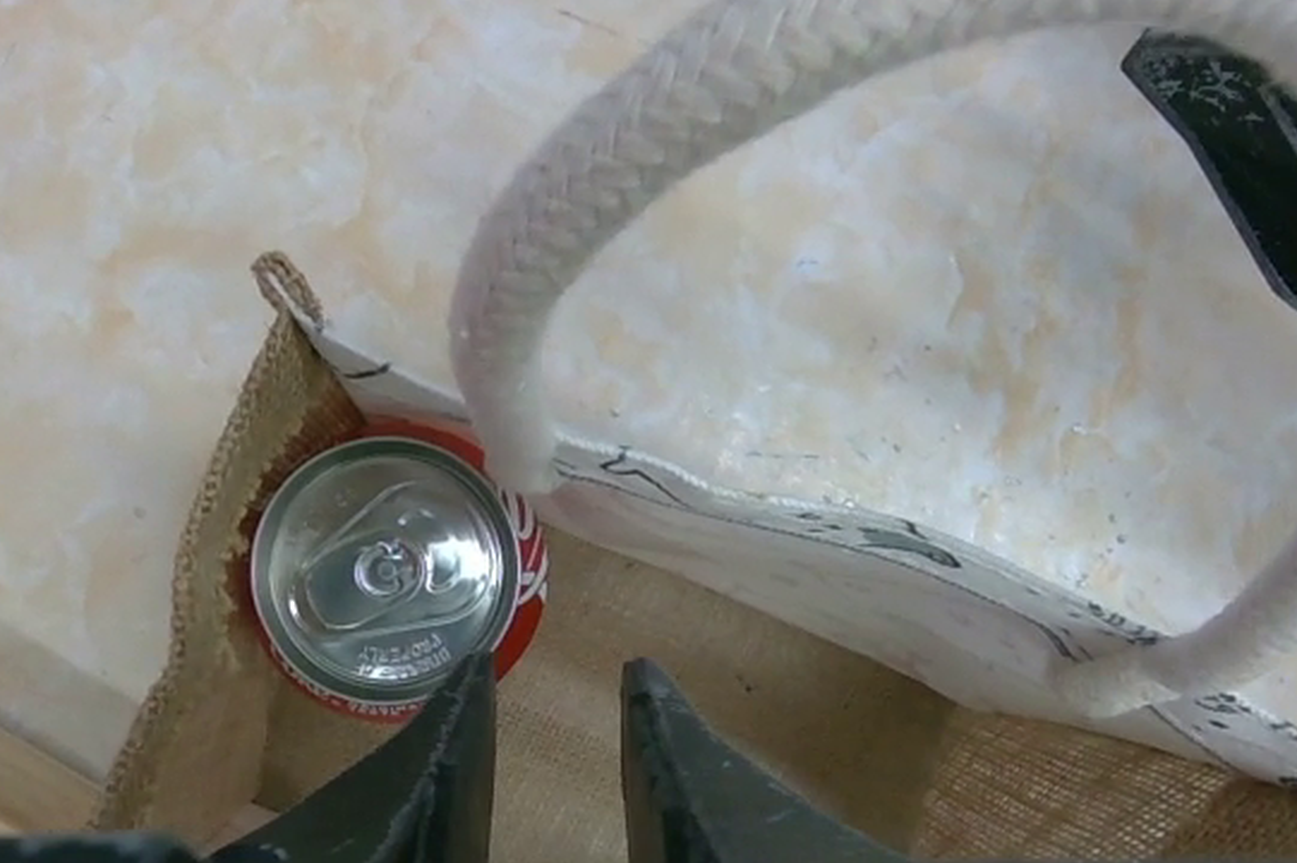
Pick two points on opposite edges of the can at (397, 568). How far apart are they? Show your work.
Real size ≈ 5.7 cm
Endpoints: (263, 630), (528, 508)
Apparent size = sqrt((528 - 263)^2 + (630 - 508)^2) = 292 px
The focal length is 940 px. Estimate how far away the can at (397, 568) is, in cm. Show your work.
Depth = focal length * real size / apparent size = 940 * 5.7 / 292 = 18.3 cm
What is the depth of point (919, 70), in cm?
31.9
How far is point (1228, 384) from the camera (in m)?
0.319
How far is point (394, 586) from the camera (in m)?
0.183
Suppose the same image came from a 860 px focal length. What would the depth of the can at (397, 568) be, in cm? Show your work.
Depth = focal length * real size / apparent size = 860 * 5.7 / 292 = 16.8 cm
